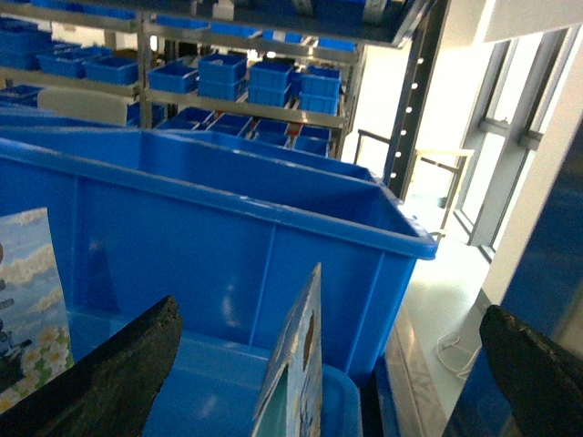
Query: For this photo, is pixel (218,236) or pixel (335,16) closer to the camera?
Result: pixel (218,236)
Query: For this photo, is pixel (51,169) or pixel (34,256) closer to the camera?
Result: pixel (34,256)
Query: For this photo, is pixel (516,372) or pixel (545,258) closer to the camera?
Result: pixel (516,372)
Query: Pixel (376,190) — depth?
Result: 645 millimeters
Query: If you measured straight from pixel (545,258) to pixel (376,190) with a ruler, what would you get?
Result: 475 millimeters
